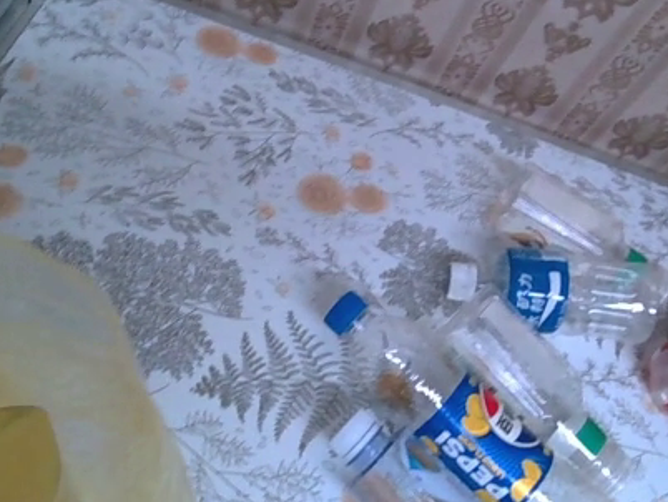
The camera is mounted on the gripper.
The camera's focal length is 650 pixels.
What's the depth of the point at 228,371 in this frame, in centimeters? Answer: 44.7
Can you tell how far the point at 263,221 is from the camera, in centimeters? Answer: 51.2
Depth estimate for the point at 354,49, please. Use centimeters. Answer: 64.8
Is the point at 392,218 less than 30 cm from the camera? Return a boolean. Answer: False
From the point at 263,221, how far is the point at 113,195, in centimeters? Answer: 11.3
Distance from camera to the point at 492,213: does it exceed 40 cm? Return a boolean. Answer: True
